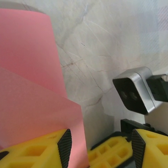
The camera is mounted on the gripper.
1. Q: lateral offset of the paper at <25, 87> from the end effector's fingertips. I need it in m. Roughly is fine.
0.04 metres left
